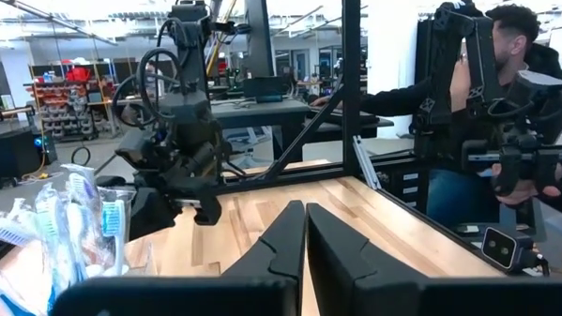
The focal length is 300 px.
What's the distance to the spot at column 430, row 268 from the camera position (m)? 0.43 m
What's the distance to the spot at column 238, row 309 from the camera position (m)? 0.04 m
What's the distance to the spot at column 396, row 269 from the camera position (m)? 0.06 m
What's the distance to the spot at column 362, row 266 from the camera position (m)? 0.06 m
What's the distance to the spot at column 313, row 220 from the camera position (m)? 0.09 m
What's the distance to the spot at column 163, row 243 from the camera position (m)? 0.54 m
